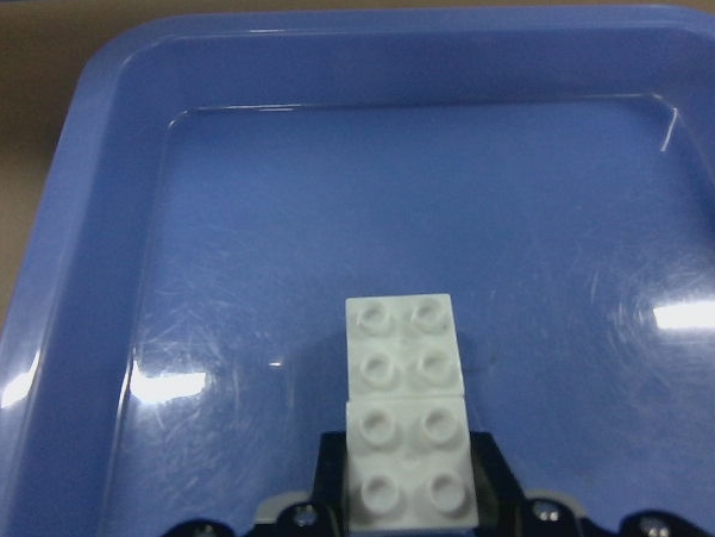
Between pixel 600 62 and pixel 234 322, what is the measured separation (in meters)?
0.184

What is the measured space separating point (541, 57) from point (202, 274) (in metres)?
0.163

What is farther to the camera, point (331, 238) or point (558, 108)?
point (558, 108)

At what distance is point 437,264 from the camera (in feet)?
0.647

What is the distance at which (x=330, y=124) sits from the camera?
9.21 inches

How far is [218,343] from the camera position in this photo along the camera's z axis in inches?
7.18

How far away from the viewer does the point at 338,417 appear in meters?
0.169

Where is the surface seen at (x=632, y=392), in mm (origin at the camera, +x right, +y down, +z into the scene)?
(87, 39, 172)

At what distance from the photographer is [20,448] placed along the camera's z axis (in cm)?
13.8

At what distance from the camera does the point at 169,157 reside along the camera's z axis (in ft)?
0.740

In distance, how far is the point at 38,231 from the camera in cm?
17.1

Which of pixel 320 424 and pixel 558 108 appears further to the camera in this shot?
pixel 558 108

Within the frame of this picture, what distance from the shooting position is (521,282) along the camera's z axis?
193mm

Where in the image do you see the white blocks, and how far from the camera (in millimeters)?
(407,386), 153 millimeters

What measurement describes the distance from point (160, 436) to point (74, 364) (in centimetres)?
3.2

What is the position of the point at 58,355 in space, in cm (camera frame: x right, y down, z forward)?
(-8.3, 2.4, 15.5)

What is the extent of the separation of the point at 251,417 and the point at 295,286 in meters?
0.047

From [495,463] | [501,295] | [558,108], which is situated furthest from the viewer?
[558,108]
